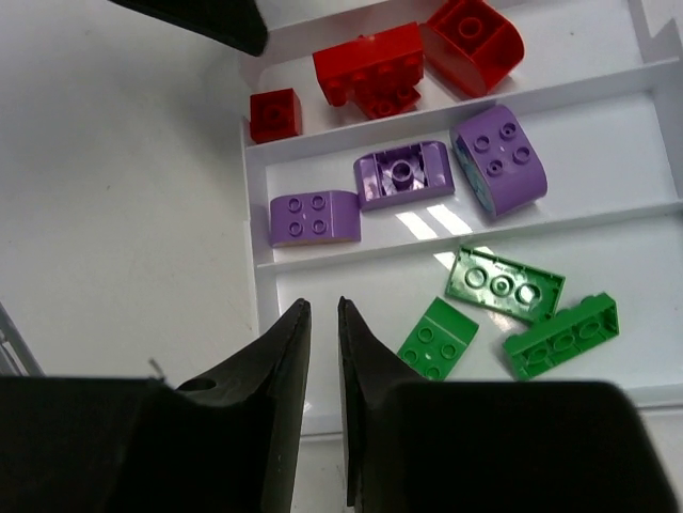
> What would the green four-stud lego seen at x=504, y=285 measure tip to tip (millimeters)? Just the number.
64
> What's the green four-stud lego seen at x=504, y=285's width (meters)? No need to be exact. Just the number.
0.03
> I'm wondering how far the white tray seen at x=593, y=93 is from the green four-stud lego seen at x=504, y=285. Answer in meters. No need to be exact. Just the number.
0.13
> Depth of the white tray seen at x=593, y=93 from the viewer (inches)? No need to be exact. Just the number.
10
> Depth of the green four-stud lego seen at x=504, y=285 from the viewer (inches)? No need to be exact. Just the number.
10
